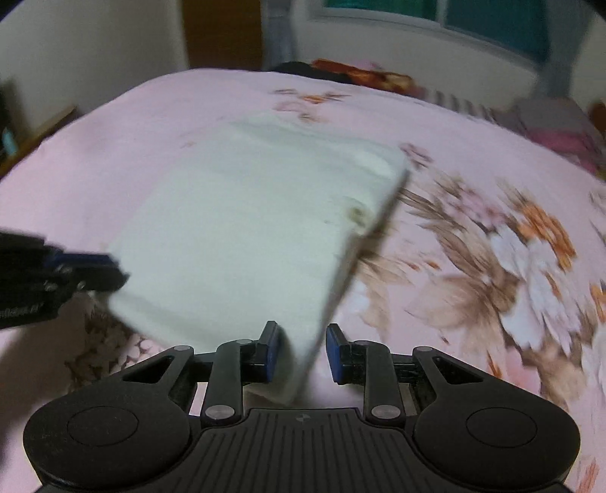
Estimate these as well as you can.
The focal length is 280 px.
**Question:** I need the actual distance from the spot at pixel [430, 331] to the spot at pixel [330, 31], not the on-screen one. Report lengths in mm. Number only.
**Answer:** 2019

**Question:** I need to know which of the spot at pixel [97, 445] and the spot at pixel [83, 211] is farther from the camera.
**Answer:** spot at pixel [83, 211]

**Question:** What's the range from the camera to the spot at pixel [493, 344] in mm? Number only.
**Answer:** 131

**Question:** Tell me how far into the scene the spot at pixel [505, 233] sits, measured from the camera. Report lengths in mm. Number only.
**Answer:** 190

**Question:** From this vantage point, how far off is the spot at pixel [430, 331] in mm? Number only.
**Answer:** 140

**Question:** What's the range from the camera to the spot at pixel [330, 31] in mm? Number only.
**Answer:** 1407

